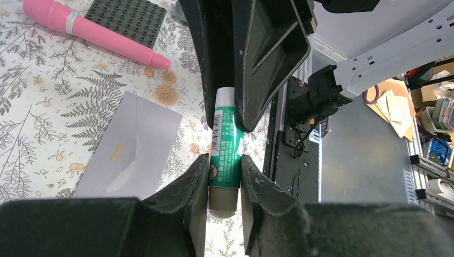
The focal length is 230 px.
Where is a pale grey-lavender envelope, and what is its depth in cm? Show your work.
Pixel: (127, 165)
Edge pixels: (99, 144), (163, 171)
Apparent size = sqrt((163 - 99)**2 + (171 - 144)**2) = 69 px
True size ~ 11.0 cm
Depth = focal length * true size / apparent size = 230 * 11.0 / 69 = 36.7 cm
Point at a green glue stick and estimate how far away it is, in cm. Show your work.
Pixel: (224, 175)
Edge pixels: (221, 217), (230, 87)
Apparent size = sqrt((230 - 221)**2 + (217 - 87)**2) = 130 px
True size ~ 7.6 cm
Depth = focal length * true size / apparent size = 230 * 7.6 / 130 = 13.4 cm
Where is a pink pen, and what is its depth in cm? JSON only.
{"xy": [65, 18], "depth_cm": 37.2}
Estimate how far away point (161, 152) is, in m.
0.405
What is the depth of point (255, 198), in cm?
8.1
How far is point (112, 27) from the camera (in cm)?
43.4
